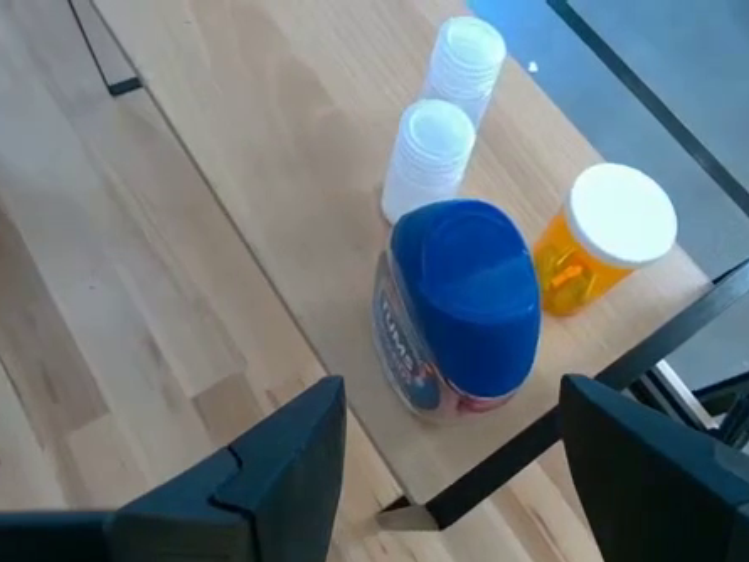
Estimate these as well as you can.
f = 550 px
Working up from the photo's lower edge, would the orange white-capped bottle at column 611, row 236 be met later than the blue bottle at column 460, row 328? -> Yes
In a horizontally flipped copy of this photo, which side of the blue bottle at column 460, row 328 would the orange white-capped bottle at column 611, row 236 be on: left or right? -> Left
If a robot told to pick up whichever of the orange white-capped bottle at column 611, row 236 or the blue bottle at column 460, row 328 is on the left grabbed the wrong one, which did it grab? -> The orange white-capped bottle
